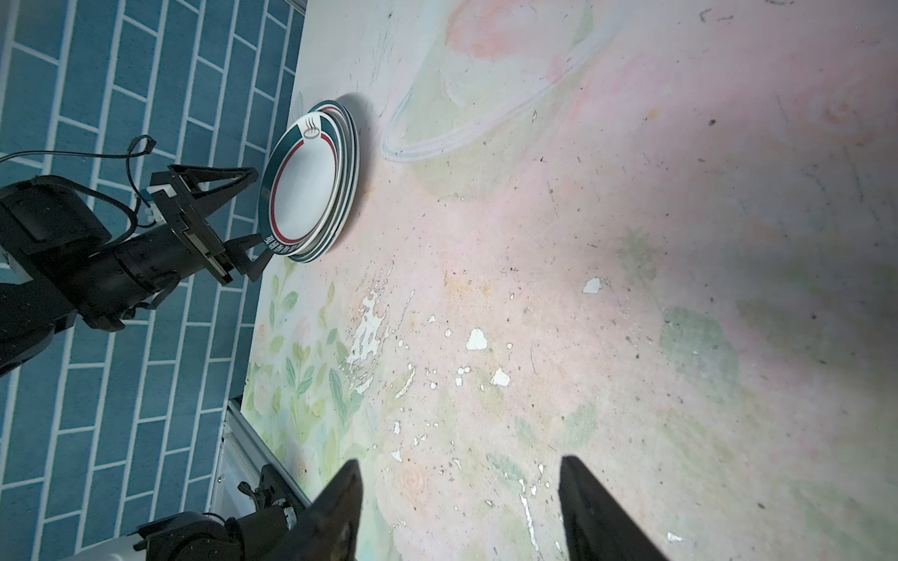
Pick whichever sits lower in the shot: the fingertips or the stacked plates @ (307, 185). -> the fingertips
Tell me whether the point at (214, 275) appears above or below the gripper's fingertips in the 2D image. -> above
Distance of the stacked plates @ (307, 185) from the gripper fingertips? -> around 44.7 centimetres
